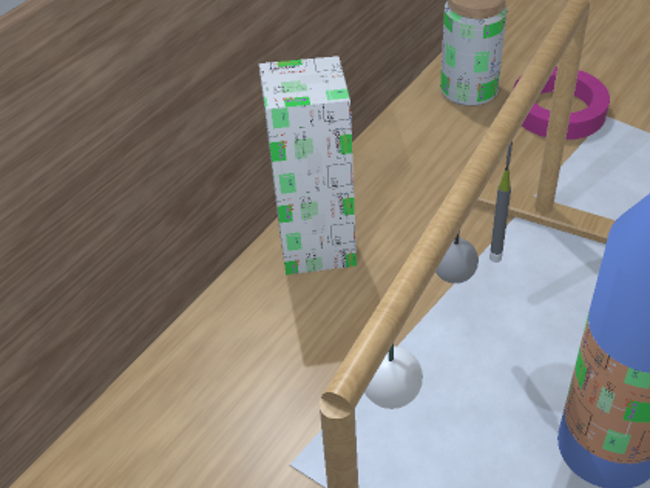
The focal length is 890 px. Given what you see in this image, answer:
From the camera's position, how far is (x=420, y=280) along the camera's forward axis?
0.529 metres

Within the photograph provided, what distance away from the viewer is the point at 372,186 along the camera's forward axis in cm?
97.8

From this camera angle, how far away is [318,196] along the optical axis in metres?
0.822

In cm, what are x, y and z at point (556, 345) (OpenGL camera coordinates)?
(21.5, -9.3, -80.3)

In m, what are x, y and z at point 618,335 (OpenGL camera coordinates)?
(0.198, -0.062, -0.581)

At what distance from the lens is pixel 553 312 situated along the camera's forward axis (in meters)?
0.832

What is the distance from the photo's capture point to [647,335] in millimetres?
563

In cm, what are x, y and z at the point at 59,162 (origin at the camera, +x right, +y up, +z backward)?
(-25.6, 7.7, -90.4)

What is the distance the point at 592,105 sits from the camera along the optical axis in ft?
3.361

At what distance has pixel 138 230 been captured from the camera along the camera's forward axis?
3.429ft

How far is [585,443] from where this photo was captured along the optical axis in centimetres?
67.2

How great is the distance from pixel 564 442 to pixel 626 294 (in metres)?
0.200

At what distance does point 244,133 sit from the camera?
1160 millimetres

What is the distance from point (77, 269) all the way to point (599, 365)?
0.590 metres
